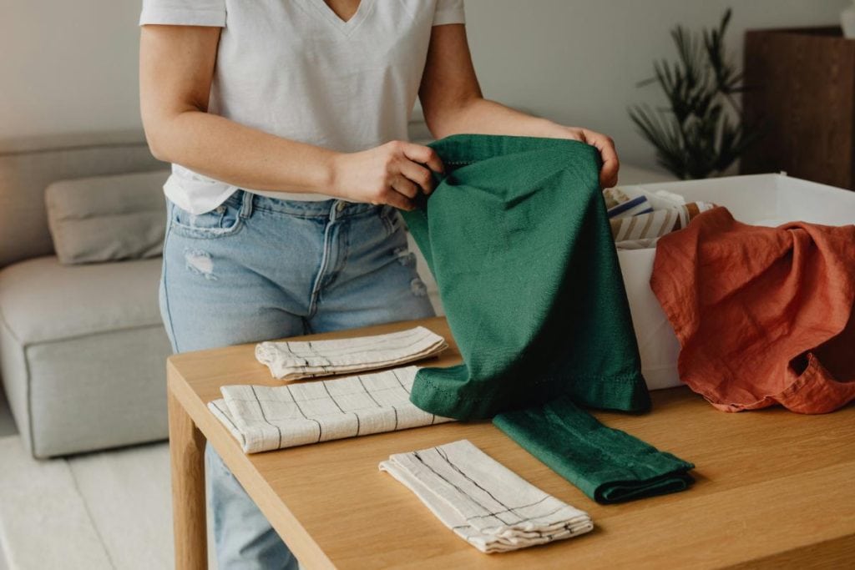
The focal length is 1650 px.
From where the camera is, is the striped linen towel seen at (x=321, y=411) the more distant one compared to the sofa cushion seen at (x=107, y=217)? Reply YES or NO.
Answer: NO
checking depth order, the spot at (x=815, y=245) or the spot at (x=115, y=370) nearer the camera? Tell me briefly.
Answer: It's the spot at (x=815, y=245).
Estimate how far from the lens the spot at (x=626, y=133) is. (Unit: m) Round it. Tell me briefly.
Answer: Close to 6.2 meters.
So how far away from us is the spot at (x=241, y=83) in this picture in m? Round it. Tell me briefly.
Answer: 2.5 meters from the camera.
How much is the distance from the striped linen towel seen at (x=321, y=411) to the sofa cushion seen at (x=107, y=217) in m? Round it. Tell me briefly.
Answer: approx 2.7 meters
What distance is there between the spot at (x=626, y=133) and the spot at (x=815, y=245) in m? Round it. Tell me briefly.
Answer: The distance is about 3.9 meters.
